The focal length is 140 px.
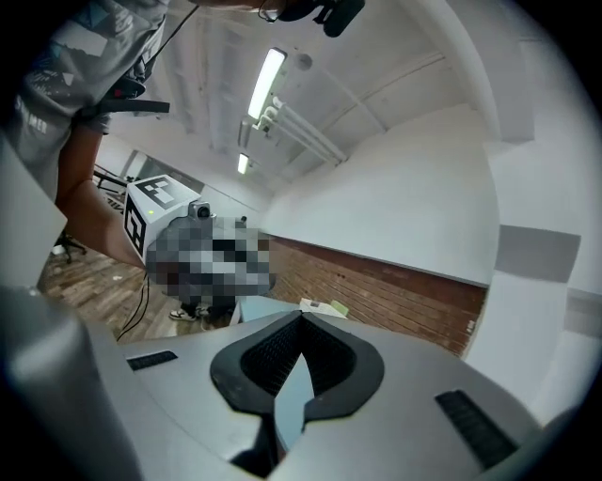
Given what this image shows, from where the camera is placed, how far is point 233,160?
4416 millimetres

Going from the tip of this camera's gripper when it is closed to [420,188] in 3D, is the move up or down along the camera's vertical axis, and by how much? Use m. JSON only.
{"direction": "up", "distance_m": 0.474}

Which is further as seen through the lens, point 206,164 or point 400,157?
point 206,164

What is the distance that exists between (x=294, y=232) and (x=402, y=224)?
5.565 feet

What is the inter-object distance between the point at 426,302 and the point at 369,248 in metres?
0.561

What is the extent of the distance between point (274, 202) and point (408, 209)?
448.9 centimetres

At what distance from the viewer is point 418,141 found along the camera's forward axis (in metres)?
0.960

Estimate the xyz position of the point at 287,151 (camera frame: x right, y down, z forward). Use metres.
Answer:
(-0.316, -2.025, 2.789)

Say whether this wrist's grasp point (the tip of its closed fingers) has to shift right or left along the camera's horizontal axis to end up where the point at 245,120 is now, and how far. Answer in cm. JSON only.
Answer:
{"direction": "left", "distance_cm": 96.3}

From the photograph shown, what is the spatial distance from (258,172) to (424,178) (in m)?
4.480

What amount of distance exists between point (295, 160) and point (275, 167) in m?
0.896

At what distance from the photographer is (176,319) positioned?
128.2cm

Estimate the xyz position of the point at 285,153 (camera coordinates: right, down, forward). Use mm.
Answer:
(-366, -2035, 2871)

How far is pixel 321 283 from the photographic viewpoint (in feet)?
5.167

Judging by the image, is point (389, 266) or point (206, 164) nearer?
point (389, 266)

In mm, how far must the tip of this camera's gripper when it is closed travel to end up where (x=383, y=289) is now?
1107

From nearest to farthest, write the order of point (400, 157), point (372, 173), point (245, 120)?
point (400, 157), point (372, 173), point (245, 120)

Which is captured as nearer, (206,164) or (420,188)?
(420,188)

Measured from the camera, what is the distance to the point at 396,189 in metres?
1.043

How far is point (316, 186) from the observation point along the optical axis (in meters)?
2.434

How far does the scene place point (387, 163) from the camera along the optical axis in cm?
122.7

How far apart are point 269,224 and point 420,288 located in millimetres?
3891

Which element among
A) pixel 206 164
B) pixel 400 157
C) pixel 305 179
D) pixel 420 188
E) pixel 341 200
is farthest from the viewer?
pixel 206 164

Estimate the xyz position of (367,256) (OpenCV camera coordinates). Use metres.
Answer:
(0.522, 0.098, 1.083)

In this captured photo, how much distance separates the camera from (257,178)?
473.8cm

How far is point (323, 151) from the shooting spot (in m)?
1.926

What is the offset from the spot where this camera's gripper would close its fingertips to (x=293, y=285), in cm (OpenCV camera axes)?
(-10.7, 53.2, 191.5)
